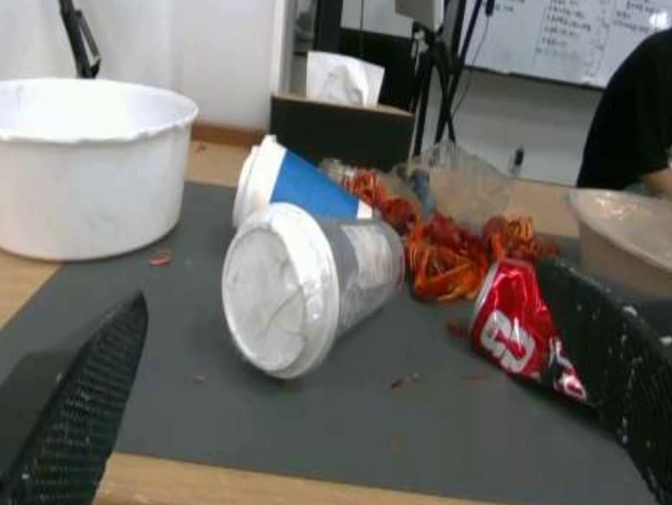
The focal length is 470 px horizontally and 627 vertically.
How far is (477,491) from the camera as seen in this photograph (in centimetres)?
27.4

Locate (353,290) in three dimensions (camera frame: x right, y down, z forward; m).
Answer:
(0.012, 0.020, 0.328)

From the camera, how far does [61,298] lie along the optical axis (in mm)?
359

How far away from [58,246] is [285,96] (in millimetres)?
416

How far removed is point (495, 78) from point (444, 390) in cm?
271.8

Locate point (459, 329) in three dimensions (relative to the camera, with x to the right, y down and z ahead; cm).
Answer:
(10.6, 5.0, 41.6)

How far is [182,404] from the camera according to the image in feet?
0.946

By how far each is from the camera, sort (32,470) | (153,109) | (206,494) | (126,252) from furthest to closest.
1. (153,109)
2. (126,252)
3. (206,494)
4. (32,470)

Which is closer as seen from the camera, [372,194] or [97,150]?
[97,150]

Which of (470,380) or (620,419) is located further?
(470,380)

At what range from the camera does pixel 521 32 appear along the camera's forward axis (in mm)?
2535

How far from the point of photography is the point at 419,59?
7.807ft

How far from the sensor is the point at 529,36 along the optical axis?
2.545 meters

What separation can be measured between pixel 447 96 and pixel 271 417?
195.6cm

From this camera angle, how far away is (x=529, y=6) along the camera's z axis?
98.61 inches

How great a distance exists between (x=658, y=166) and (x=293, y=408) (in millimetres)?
1900

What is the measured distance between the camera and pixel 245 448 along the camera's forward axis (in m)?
0.269

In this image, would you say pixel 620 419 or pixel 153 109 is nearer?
pixel 620 419

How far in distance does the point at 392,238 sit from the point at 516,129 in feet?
9.118

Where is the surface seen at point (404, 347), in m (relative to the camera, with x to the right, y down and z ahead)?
(0.054, 0.057, 0.384)

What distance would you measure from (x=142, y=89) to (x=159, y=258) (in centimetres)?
20.4

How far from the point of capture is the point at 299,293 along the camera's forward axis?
0.287 m

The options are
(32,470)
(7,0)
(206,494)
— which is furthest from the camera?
(7,0)
